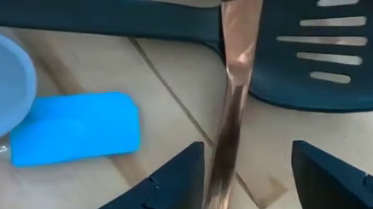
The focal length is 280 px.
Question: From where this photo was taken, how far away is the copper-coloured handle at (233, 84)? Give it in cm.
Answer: About 13.0 centimeters

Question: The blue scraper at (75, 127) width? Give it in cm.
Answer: About 3.0 centimeters

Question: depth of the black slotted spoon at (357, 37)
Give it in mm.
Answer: About 133 millimeters

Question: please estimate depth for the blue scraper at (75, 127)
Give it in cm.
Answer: About 13.2 centimeters

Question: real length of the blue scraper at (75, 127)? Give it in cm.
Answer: About 5.8 centimeters

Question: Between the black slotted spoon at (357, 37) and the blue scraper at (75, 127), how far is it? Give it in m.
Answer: About 0.142 meters

